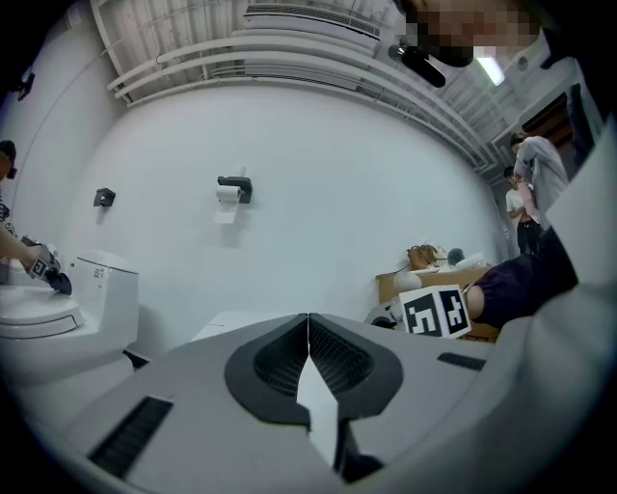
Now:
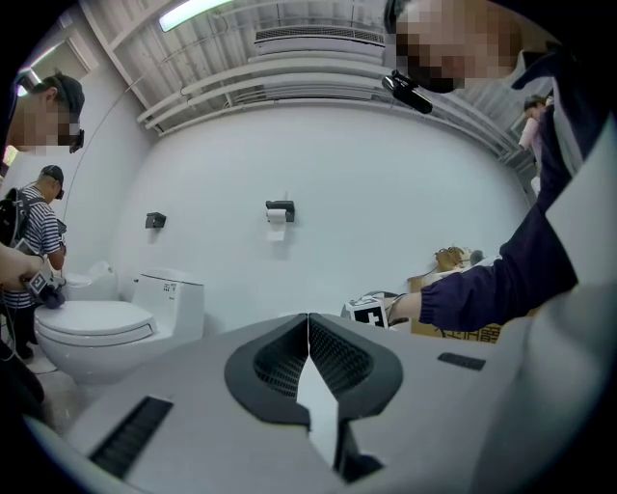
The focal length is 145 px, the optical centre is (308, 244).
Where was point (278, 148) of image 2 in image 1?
[245, 124]
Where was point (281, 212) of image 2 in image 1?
[234, 190]
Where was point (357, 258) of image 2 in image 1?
[319, 250]
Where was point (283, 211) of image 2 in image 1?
[236, 189]
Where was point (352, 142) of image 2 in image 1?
[328, 127]
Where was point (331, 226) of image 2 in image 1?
[292, 211]
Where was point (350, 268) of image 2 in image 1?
[311, 262]
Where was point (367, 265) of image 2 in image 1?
[331, 259]
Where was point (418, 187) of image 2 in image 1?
[393, 182]
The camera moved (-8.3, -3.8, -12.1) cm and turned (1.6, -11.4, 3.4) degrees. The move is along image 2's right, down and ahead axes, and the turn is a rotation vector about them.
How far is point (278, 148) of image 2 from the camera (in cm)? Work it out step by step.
Same point in image 1: (245, 124)
Lens distortion: too large to triangulate
Estimated depth: about 107.3 cm
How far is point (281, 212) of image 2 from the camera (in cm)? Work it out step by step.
Same point in image 1: (234, 190)
Lens distortion: too large to triangulate
Estimated depth: about 80.0 cm
